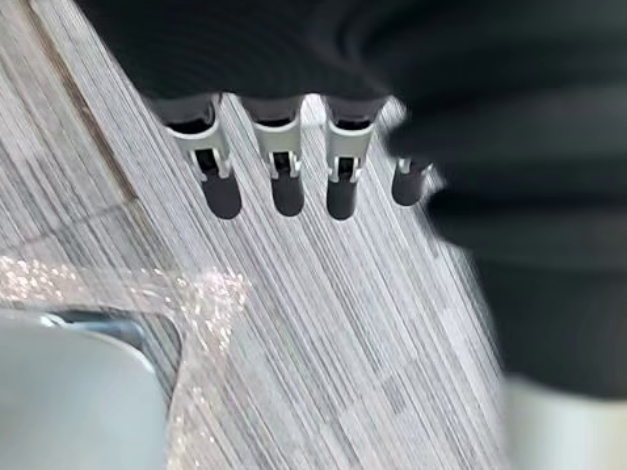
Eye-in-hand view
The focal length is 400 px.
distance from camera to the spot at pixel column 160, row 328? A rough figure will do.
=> 526 millimetres.
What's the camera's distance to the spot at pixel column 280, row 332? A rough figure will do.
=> 586 millimetres.
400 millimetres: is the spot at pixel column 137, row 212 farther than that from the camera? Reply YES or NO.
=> YES.
